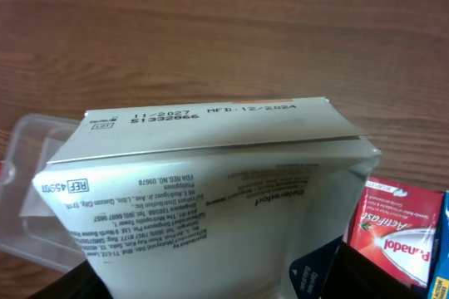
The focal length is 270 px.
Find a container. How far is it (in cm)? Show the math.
Position in the image: (27, 232)
Edge pixels: (29, 115), (36, 262)
Apparent size = √((36 − 29)² + (262 − 115)²) = 147 px
Real size ≈ 14.2 cm
Depth = focal length × real size / apparent size = 270 × 14.2 / 147 = 26.1 cm
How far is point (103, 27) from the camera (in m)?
0.390
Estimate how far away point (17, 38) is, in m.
0.420
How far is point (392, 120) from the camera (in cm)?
29.5
